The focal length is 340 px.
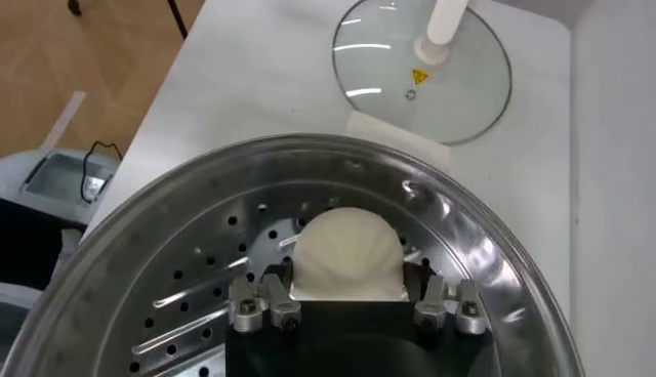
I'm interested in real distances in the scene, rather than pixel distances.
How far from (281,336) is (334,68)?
17.30 inches

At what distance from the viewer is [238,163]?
8.15 inches

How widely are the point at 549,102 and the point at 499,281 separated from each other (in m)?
0.440

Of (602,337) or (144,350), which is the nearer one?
(144,350)

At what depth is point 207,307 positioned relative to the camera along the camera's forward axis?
0.793ft

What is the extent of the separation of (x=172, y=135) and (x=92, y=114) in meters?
1.069

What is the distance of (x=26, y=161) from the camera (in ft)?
3.019

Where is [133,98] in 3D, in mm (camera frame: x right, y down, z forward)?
(-764, -351, 1284)

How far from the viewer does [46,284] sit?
2.650 ft

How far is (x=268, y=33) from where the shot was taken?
1.700ft

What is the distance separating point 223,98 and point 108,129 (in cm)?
101.9

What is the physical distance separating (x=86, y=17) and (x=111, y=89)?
0.371 meters

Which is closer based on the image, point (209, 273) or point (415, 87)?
point (209, 273)

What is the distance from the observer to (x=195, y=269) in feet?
0.814

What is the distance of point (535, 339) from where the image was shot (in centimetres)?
19.3

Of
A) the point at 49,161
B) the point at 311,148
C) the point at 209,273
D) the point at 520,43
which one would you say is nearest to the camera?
the point at 311,148

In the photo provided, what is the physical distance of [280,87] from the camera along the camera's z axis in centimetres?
48.8

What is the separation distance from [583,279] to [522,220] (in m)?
0.100

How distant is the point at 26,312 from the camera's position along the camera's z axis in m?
0.785

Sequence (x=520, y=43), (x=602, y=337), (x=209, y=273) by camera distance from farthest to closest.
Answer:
(x=520, y=43)
(x=602, y=337)
(x=209, y=273)

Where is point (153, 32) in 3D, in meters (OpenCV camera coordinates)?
(-0.746, -0.658, 1.389)

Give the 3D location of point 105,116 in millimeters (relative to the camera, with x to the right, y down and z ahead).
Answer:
(-850, -276, 1247)
